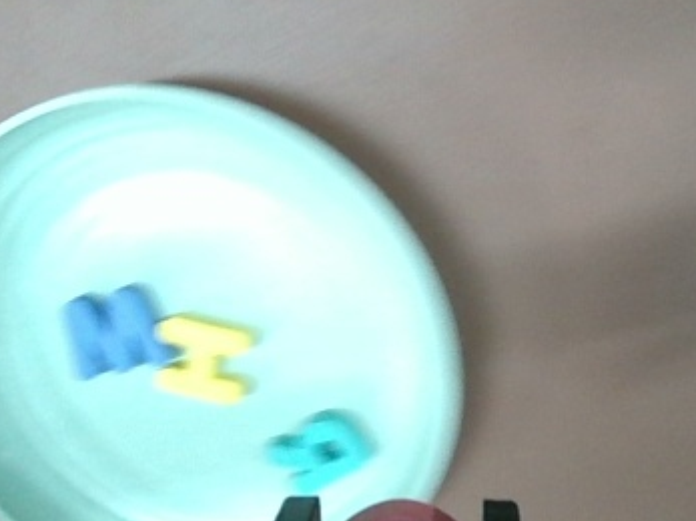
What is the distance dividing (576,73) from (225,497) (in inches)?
8.25

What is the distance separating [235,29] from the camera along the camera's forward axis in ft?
0.88

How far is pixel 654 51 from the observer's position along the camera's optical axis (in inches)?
9.38

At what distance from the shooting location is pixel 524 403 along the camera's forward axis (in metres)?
0.28

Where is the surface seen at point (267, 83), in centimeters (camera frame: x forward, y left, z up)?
(27.0, 2.6, 6.0)

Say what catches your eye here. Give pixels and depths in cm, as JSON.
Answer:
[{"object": "blue letter", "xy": [111, 331], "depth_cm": 30.1}, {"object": "yellow letter", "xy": [207, 355], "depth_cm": 29.5}, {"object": "teal letter", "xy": [315, 447], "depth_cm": 29.5}]

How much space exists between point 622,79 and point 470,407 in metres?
0.13

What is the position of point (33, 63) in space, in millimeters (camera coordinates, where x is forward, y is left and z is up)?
(287, 108, 69)

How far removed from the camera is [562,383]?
0.912 ft

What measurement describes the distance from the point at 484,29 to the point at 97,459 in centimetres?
22.4

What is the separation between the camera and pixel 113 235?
29.4 cm

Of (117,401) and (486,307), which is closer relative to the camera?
(486,307)

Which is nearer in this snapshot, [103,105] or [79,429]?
[103,105]

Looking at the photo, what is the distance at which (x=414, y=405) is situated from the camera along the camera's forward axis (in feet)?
0.91

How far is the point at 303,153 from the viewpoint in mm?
250

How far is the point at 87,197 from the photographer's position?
0.29 meters

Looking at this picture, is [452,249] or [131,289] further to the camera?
[131,289]

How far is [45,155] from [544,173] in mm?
171
